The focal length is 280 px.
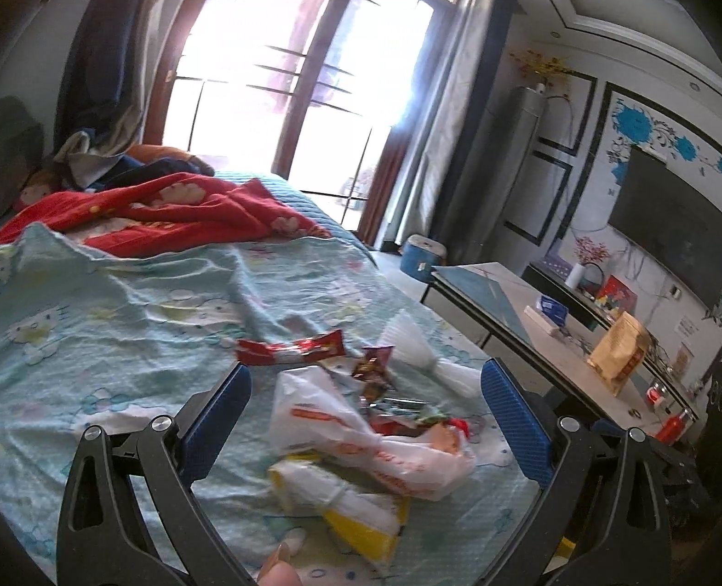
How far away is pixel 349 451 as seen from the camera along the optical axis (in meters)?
0.18

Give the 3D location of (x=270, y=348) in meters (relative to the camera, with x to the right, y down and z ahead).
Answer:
(-0.085, 0.052, 0.254)

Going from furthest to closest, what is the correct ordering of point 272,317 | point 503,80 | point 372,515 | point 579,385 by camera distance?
point 503,80
point 579,385
point 272,317
point 372,515

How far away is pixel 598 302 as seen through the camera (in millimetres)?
1648

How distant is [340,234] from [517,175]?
1927 mm

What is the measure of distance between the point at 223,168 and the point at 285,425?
1649mm

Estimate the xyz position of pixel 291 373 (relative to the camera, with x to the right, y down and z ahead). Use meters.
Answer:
(-0.058, 0.067, 0.226)

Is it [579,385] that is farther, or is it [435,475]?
[579,385]

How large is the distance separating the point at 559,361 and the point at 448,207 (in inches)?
68.27

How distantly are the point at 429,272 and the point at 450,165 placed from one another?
808mm

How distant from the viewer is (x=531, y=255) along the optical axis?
7.266 ft

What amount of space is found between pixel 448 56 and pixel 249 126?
1.50 m

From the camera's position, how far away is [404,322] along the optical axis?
34.3cm

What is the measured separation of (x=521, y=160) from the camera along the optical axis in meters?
1.90

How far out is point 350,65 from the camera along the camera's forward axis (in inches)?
54.95

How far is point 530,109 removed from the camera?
1.65 m

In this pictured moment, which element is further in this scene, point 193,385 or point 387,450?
point 193,385

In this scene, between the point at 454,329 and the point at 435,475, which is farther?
the point at 454,329

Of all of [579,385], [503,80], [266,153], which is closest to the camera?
[579,385]

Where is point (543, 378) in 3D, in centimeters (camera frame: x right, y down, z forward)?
(58.9, 28.0, 74.6)

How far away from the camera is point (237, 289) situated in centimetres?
32.4

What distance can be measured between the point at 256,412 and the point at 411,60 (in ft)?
7.54

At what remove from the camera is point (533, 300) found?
3.781 feet
